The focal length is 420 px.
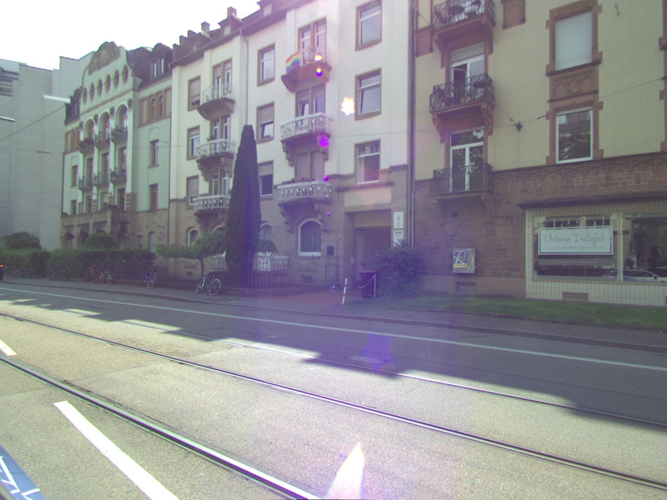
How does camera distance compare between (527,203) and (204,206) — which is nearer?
(527,203)

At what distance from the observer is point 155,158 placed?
108 feet

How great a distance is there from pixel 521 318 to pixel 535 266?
5865mm

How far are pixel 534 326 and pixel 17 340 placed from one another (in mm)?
10911

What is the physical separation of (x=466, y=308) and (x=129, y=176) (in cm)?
3088

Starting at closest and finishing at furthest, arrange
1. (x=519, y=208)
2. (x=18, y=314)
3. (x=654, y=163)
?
1. (x=18, y=314)
2. (x=654, y=163)
3. (x=519, y=208)

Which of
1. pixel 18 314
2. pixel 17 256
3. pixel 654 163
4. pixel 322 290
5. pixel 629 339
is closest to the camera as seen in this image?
pixel 629 339

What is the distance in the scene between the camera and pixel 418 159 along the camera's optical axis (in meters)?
19.2

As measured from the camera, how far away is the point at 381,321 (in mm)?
11657

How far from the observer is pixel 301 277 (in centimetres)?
2267

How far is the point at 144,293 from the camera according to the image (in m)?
18.4

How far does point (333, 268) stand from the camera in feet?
70.1

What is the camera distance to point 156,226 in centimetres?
3216

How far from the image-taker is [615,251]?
14.7 meters

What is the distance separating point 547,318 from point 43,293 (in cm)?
2038

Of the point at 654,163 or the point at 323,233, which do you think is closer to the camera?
the point at 654,163

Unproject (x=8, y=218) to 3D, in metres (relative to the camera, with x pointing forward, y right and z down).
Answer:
(55.69, -44.13, -4.09)

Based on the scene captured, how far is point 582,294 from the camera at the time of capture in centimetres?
1519

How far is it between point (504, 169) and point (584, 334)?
9108mm

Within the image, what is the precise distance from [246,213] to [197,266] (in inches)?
488

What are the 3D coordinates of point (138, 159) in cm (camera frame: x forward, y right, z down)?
(3403, -1608, -728)

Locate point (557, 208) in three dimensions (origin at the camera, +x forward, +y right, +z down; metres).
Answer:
(15.77, 8.43, -1.53)

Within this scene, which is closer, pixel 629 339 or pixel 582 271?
pixel 629 339
